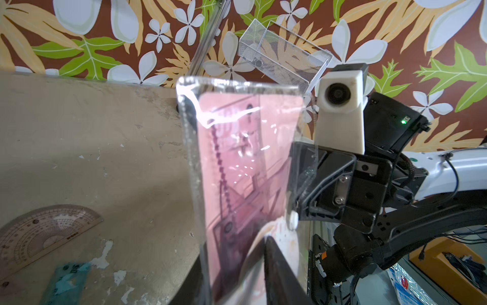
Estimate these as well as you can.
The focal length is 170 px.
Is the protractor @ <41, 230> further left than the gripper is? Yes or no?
yes
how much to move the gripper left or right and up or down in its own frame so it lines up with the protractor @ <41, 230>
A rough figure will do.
Move 0.24 m left and 0.08 m down.
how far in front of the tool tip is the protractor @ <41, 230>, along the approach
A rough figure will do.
About 0.08 m along the axis.
